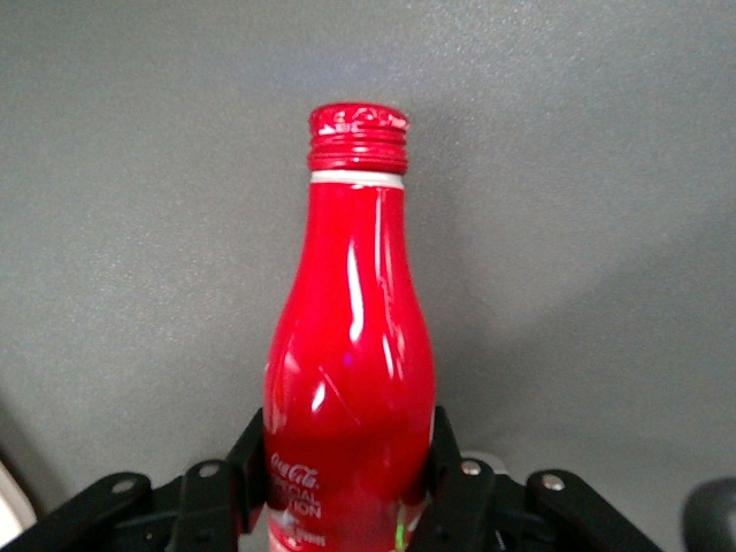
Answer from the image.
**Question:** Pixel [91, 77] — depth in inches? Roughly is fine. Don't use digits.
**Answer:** Six inches

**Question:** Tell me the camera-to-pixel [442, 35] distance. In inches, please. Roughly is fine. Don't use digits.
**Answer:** Six inches

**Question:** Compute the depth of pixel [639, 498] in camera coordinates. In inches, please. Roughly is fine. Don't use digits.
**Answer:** Six inches

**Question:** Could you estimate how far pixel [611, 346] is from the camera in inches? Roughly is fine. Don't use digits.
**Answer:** Six inches

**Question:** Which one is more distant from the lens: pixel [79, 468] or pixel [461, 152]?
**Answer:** Pixel [79, 468]

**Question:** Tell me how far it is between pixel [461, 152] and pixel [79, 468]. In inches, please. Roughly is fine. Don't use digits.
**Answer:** Eight inches

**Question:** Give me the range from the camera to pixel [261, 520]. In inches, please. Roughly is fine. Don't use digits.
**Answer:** Seven inches

